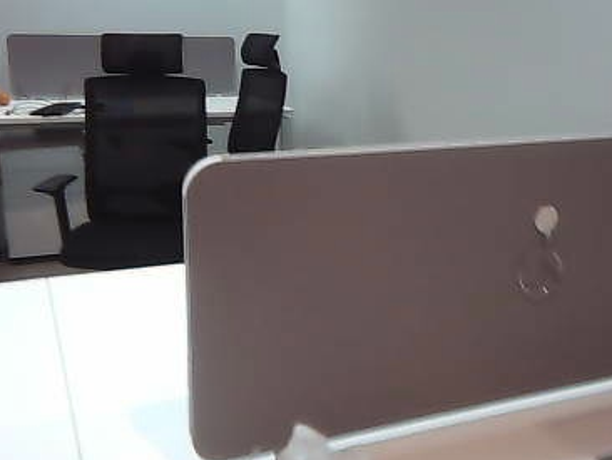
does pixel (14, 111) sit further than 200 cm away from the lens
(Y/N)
Y.
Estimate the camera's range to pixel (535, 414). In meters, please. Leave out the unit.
0.921
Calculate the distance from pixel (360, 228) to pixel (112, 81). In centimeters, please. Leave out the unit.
233.2
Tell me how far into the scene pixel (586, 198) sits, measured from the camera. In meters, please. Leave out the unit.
0.859
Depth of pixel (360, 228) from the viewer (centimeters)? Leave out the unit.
76.6
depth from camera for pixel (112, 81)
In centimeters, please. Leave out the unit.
289.2
